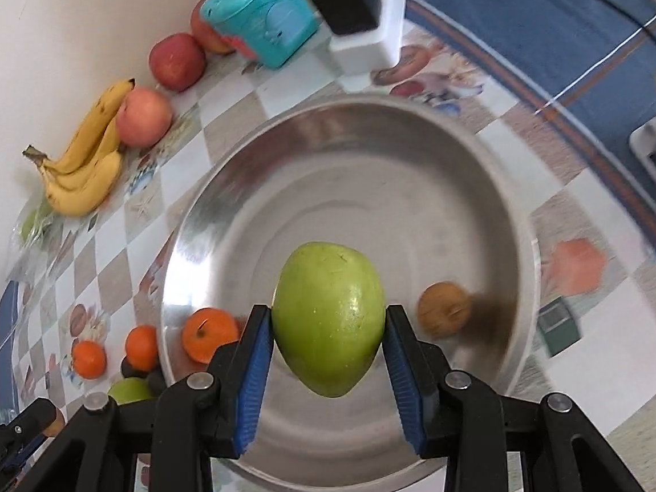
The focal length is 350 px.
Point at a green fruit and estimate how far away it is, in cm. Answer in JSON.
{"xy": [330, 302], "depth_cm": 10.0}
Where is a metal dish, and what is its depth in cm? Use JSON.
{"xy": [381, 176], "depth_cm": 21.6}
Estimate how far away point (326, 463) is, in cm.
15.1
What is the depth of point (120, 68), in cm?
41.0
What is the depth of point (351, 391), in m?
0.176
